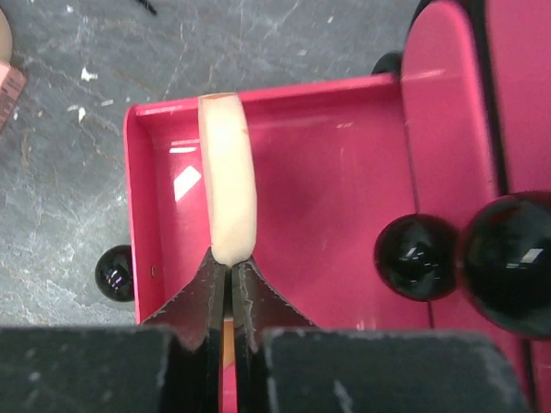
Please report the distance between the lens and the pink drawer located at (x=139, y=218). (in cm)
I'd say 19.1 cm.
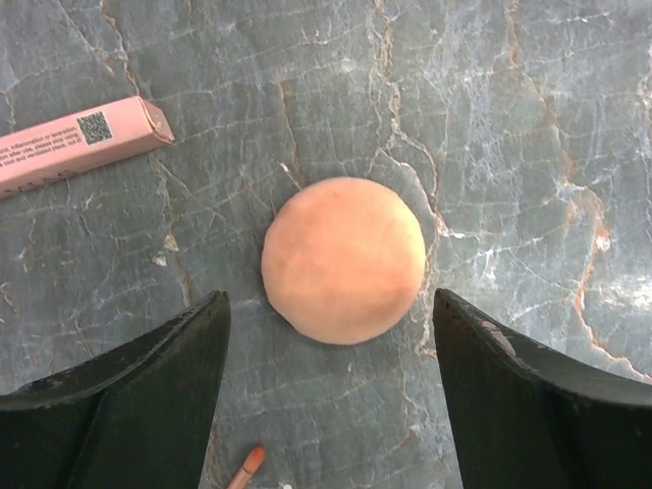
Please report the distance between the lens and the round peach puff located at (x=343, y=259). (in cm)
I'd say 15.2 cm.
